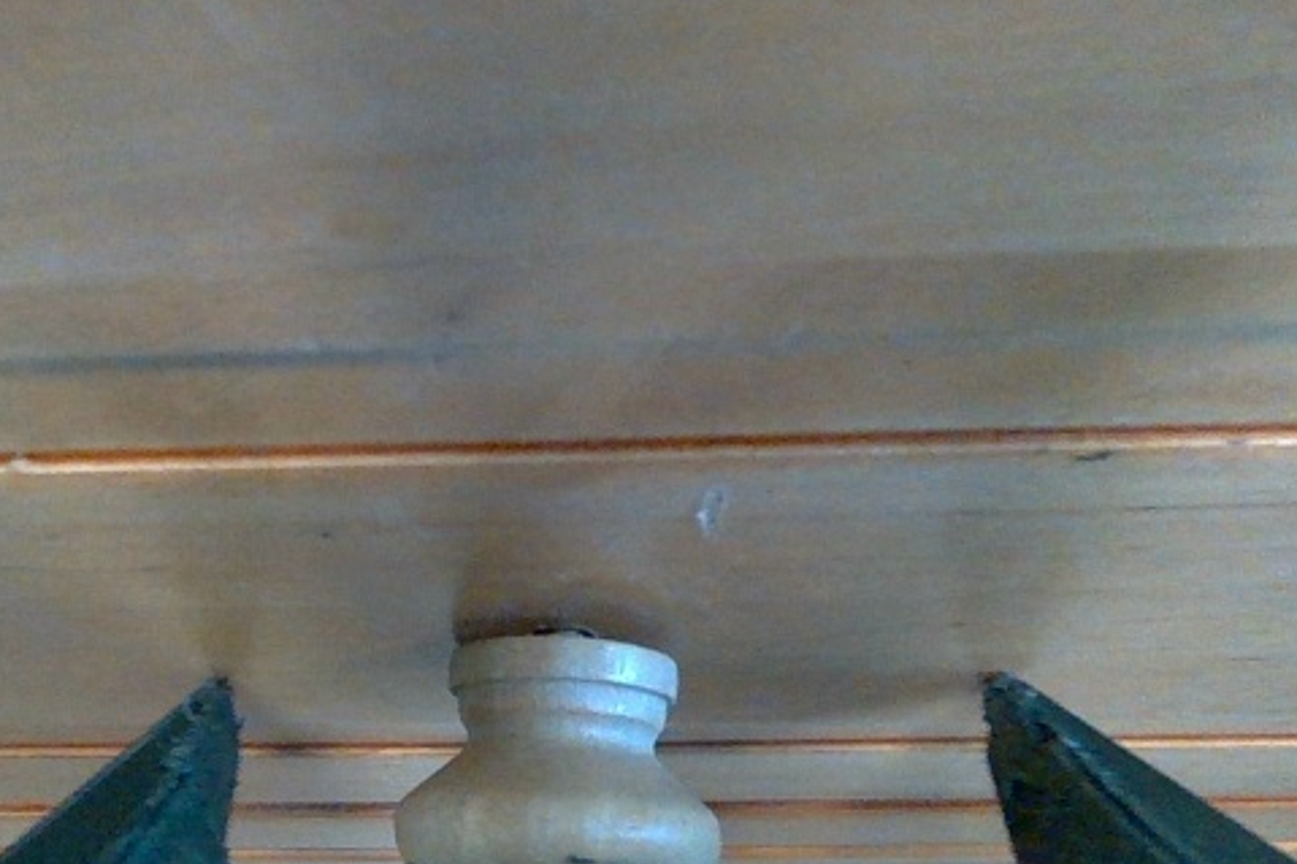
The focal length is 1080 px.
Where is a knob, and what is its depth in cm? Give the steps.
Location: (561, 805)
Opposite edges: (447, 762), (717, 860)
Span in pixels = sqrt((717 - 447)^2 + (860 - 762)^2) = 287 px
Real span ≈ 2.2 cm
Depth = focal length * real span / span in pixels = 1080 * 2.2 / 287 = 8.3 cm
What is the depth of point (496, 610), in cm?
8.6
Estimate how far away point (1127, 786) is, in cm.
7.9
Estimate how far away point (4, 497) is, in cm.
6.8
